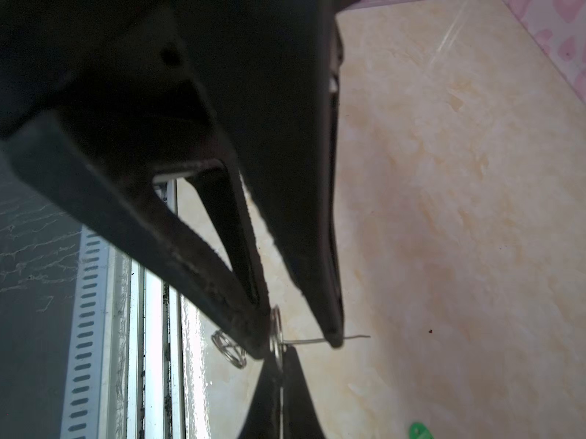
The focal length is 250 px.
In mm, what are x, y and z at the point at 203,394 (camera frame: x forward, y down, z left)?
(275, 187, 102)

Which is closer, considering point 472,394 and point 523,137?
point 472,394

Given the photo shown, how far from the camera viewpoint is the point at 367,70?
466mm

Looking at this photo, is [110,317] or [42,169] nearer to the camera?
[42,169]

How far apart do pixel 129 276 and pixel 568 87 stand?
785 mm

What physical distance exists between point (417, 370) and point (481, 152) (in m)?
0.329

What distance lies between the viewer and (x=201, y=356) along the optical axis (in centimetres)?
28.8

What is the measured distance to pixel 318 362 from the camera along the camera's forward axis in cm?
29.2

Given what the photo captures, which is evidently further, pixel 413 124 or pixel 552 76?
pixel 552 76

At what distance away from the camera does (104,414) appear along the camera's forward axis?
0.260 metres

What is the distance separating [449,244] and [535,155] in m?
0.222

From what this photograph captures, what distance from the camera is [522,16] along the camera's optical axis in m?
0.554

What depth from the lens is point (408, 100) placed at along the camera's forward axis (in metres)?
0.444

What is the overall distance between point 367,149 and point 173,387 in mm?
406

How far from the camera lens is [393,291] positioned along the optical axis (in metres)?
0.326

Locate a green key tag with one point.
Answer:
[419,431]

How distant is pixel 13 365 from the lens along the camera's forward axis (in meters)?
0.268

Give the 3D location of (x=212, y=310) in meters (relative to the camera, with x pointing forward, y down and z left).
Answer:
(0.067, 0.024, 0.022)
